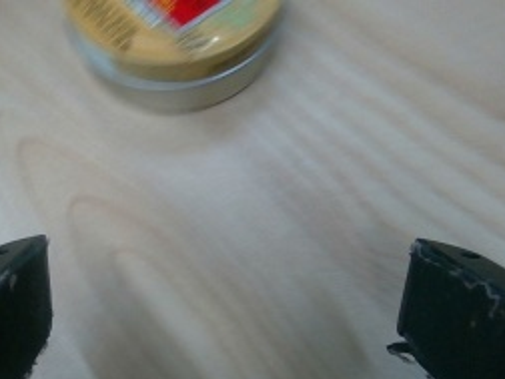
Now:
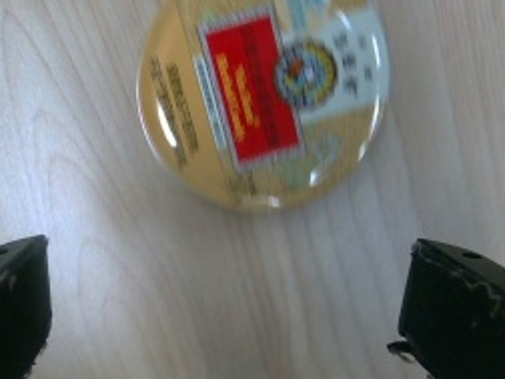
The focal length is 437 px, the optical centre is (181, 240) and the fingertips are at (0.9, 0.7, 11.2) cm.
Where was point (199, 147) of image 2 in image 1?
[136, 31]
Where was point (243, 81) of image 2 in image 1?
out of view
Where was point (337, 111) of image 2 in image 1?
out of view
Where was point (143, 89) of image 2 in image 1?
[68, 14]
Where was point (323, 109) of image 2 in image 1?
out of view
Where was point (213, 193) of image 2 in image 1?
[165, 60]
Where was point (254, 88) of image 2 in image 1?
out of view
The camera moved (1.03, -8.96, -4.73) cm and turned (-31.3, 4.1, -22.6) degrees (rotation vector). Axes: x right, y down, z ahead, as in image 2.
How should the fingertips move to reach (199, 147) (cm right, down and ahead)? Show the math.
Same point in image 1: (136, 31)
Lens distortion: small
Corrected for the turn = (136, 31) rotated by (31.3, -4.1, 22.6) degrees = (273, -435)
Parallax in y = -435 - 147 = -582 px
Pixels from centre = -435 - 240 = -675 px
Depth = (focal length × move down - pixels from centre × move ahead) / parallax = (437 × (-8.96) - (-675) × (-4.73)) / (-582) = (-3915.52 - 3192.75) / (-582) = -7108.27 / (-582) = 12.2 cm
Right of the camera = (x - centre x) × depth / focal length = (199 - 181) × 12.2 / 437 = 0.5 cm
Down from the camera = (y - centre y) × depth / focal length = (147 - 240) × 12.2 / 437 = -2.6 cm
Offset = (right, down, depth) - fingertips = (0.5, -2.6, 12.2) - (0.9, 0.7, 11.2) = (-0.4, -3.3, 1.0) cm
Between the fingers? no
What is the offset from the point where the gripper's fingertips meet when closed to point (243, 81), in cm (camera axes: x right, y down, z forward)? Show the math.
Same point in image 1: out of view, so can't triangulate
Depth ≈ 11.8 cm
Right of the camera = (x - centre x) × depth / focal length = (243 - 181) × 11.8 / 437 = 1.7 cm
Down from the camera = (y - centre y) × depth / focal length = (81 - 240) × 11.8 / 437 = -4.3 cm
Offset = (right, down, depth) - fingertips = (1.7, -4.3, 11.8) - (0.9, 0.7, 11.2) = (0.8, -5.0, 0.6) cm
Between the fingers? no
